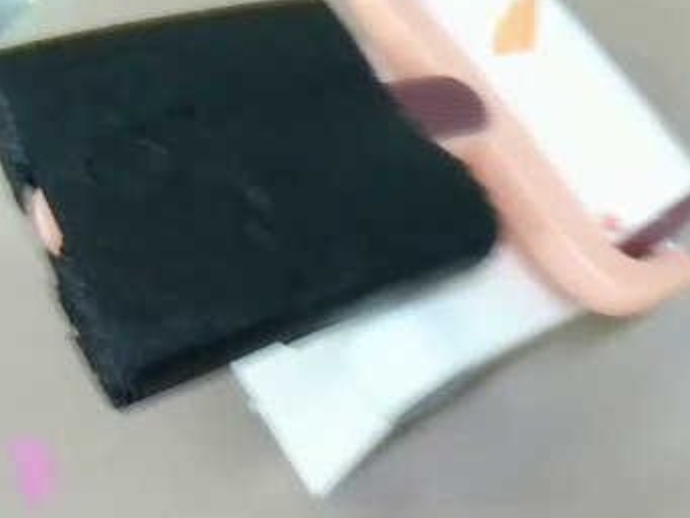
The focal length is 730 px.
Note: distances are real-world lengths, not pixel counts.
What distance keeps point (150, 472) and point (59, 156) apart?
0.552 feet

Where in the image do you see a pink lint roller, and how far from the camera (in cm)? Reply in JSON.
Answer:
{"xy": [555, 118], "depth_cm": 19.4}

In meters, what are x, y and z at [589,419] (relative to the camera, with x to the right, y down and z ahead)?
(0.080, 0.053, 0.227)

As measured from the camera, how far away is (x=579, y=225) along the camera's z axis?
0.18 metres

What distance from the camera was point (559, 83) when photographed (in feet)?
0.64

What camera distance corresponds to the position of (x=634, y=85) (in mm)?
247

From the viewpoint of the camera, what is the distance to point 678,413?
219 mm

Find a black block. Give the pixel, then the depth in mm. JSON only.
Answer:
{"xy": [231, 219], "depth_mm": 136}

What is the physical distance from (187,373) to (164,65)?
6.8cm

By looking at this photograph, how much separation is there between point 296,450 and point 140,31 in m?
0.15

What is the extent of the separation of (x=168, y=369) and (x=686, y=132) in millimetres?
202

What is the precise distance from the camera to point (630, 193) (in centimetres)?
18.4

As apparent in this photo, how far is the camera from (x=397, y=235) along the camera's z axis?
0.479 ft

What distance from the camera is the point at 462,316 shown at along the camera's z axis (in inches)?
6.49

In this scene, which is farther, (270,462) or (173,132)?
(270,462)

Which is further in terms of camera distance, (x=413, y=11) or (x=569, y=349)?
(x=569, y=349)

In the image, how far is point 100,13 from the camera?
1.071 ft

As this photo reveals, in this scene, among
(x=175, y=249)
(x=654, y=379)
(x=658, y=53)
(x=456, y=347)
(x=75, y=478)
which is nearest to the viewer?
(x=175, y=249)

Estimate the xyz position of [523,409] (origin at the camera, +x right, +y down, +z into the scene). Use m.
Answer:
(0.058, 0.050, 0.234)
